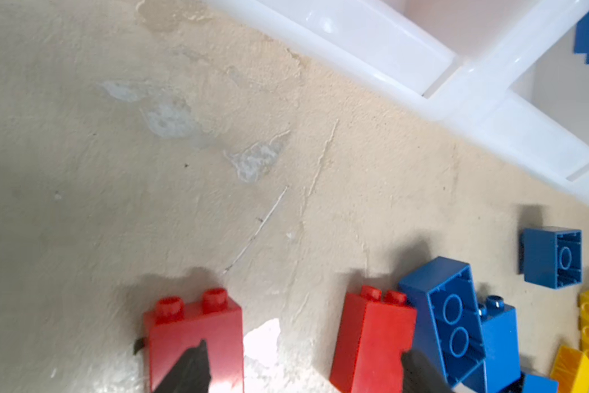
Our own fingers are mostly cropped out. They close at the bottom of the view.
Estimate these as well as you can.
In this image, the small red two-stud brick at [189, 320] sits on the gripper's left.
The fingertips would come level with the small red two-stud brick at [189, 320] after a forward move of 30 millimetres.
